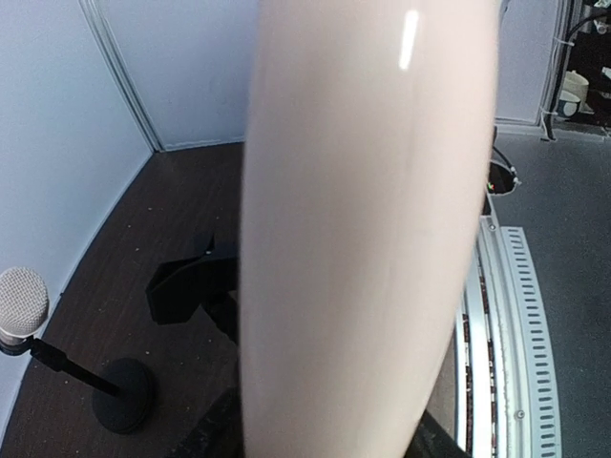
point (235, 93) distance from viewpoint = 701mm.
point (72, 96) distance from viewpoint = 535mm.
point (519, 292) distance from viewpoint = 366mm.
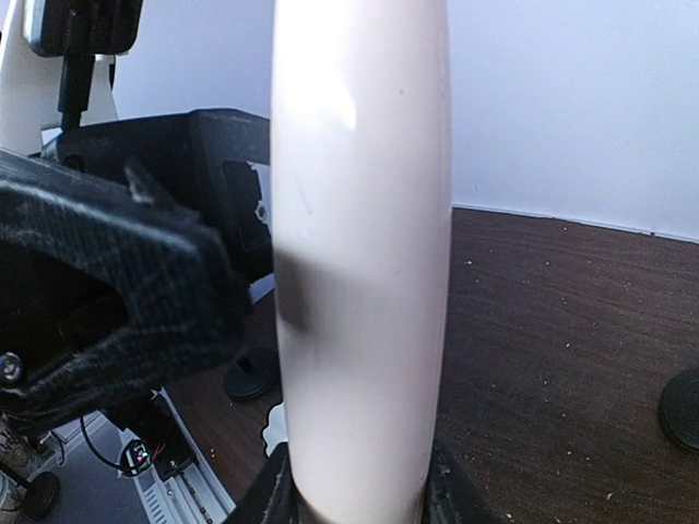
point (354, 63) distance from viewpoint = 50mm.
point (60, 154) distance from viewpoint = 75mm.
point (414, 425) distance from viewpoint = 63mm.
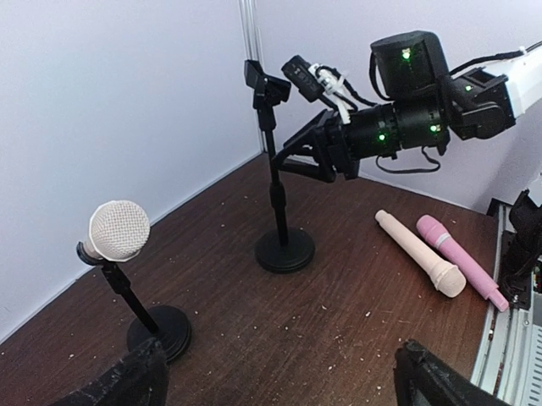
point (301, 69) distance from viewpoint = 276mm.
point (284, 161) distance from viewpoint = 346mm.
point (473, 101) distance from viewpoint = 223mm.
